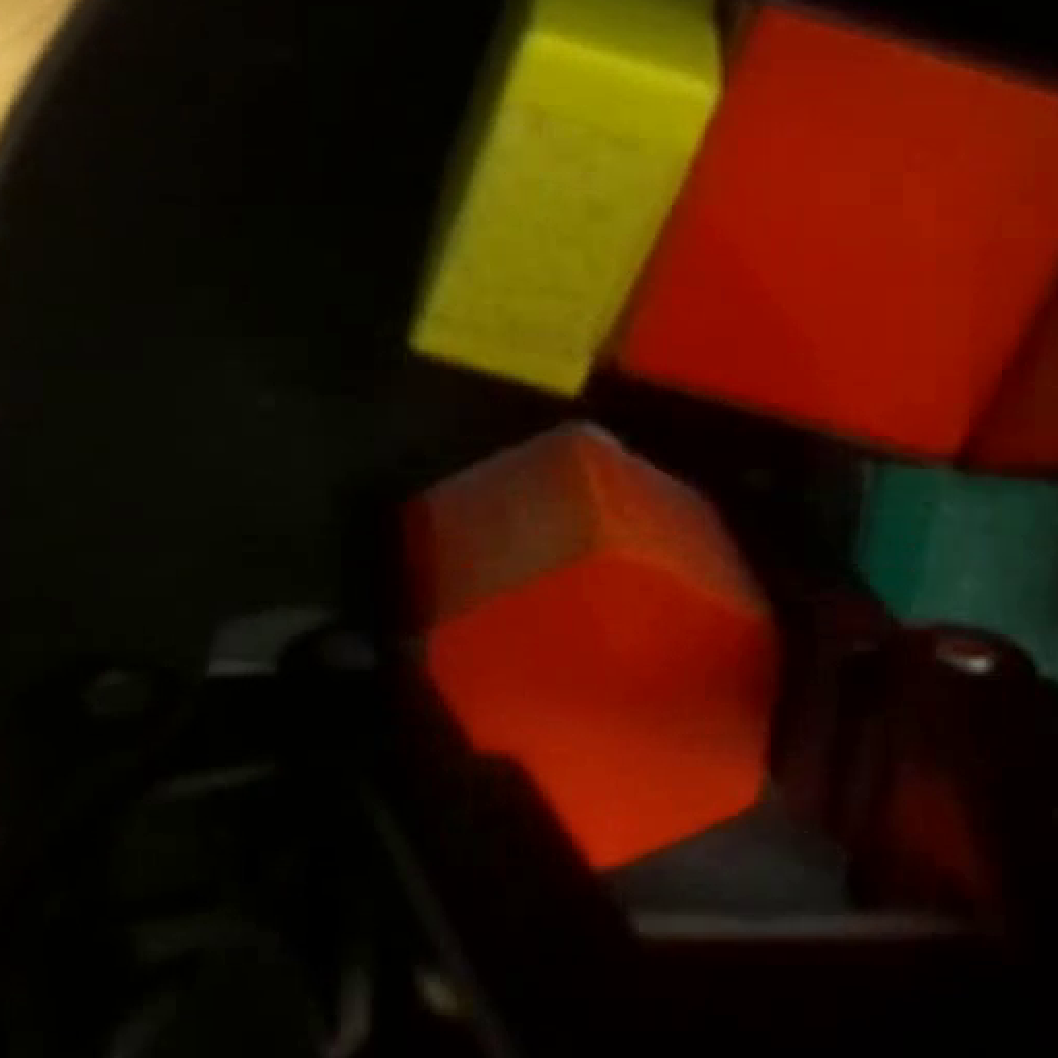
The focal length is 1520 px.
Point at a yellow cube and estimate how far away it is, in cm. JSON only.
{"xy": [598, 94], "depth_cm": 13.2}
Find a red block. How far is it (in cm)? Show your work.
Location: (598, 620)
Endpoints: (505, 453), (694, 832)
Size in pixels = sqrt((694 - 505)**2 + (832 - 453)**2) = 424 px
Physical size ~ 4.1 cm
Distance = focal length * physical size / size in pixels = 1520 * 4.1 / 424 = 14.7 cm
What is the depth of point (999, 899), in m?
0.09
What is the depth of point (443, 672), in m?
0.14
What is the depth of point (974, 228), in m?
0.14
